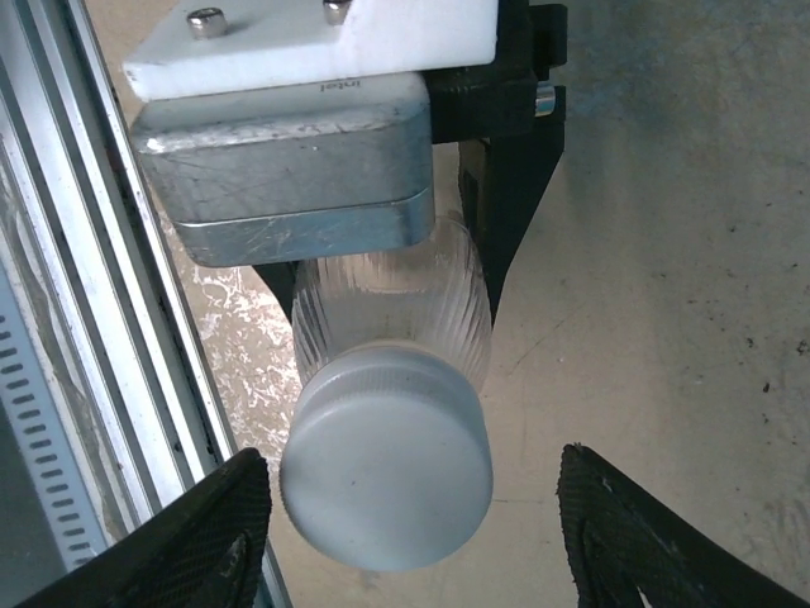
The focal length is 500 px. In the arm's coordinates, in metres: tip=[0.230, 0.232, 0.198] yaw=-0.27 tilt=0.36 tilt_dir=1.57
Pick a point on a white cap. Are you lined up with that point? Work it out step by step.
White cap: pixel (386, 478)
Going straight down, the gripper lands at: (412, 470)
Gap right in the picture ≈ -0.004 m
Gap up in the picture ≈ 0.003 m
Picture right, in the arm's axes = (cos(yaw), sin(yaw)) = (cos(-0.27), sin(-0.27)) = (0.964, -0.267)
Picture up, in the arm's axes = (-sin(yaw), cos(yaw)) = (0.267, 0.964)
Move = gap right × picture right + gap up × picture up = -0.004 × (0.964, -0.267) + 0.003 × (0.267, 0.964) = (-0.003, 0.004) m
New position = tip + move = (0.230, 0.232) + (-0.003, 0.004) = (0.227, 0.236) m
Length of the move = √((-0.003)² + 0.004²) = 0.005 m
Lined up (within 0.02 m)? 0.005 < 0.02, so yes
